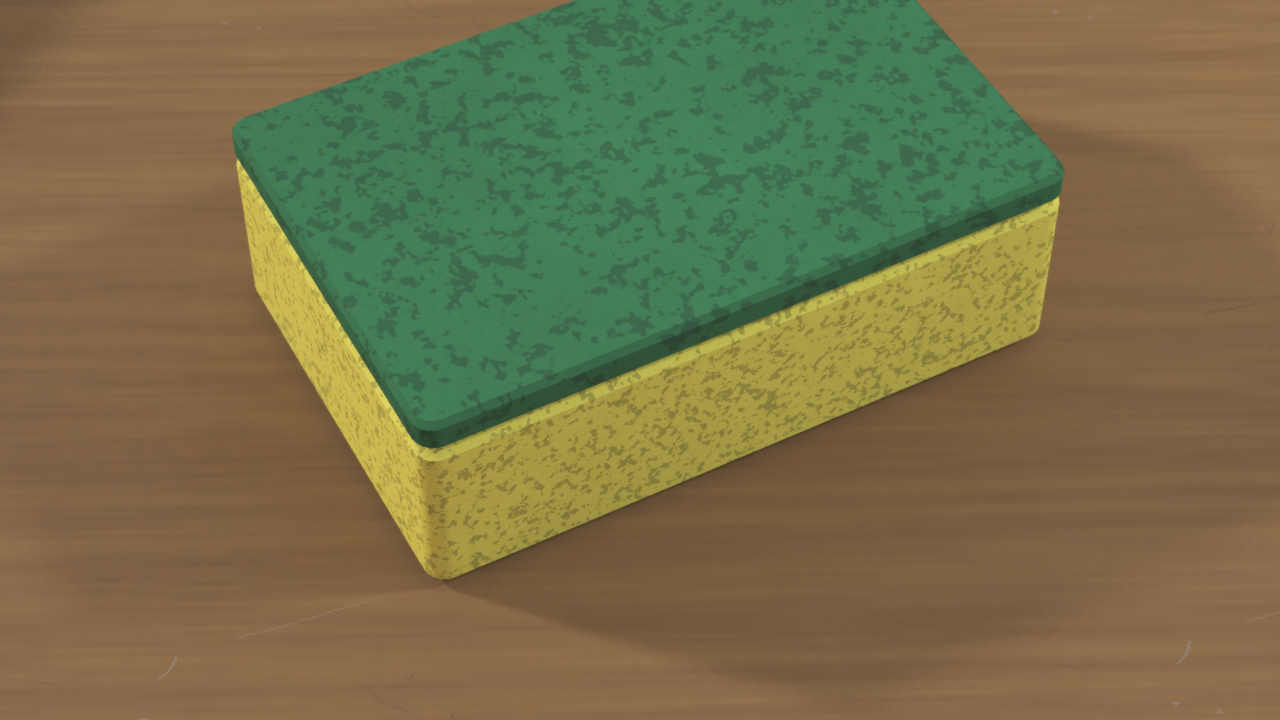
the sponge at [636, 248] depth estimate	42.6 cm
direct distance the sponge at [636, 248]–the point at [676, 449]	3.3 cm
the point at [1078, 476] z-depth	44.6 cm
the point at [487, 193] range from camera	43.3 cm
the point at [676, 449] camera distance	43.6 cm
spatial distance the point at [1212, 713] to the point at [487, 193]	13.6 cm
